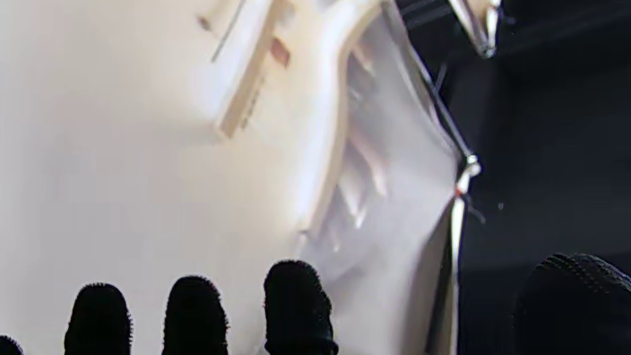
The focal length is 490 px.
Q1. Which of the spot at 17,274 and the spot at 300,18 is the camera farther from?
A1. The spot at 300,18

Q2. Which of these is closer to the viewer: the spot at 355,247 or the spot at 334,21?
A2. The spot at 355,247

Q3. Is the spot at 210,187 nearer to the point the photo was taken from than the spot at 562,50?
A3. Yep

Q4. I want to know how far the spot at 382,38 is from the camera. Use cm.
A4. 105.9 centimeters

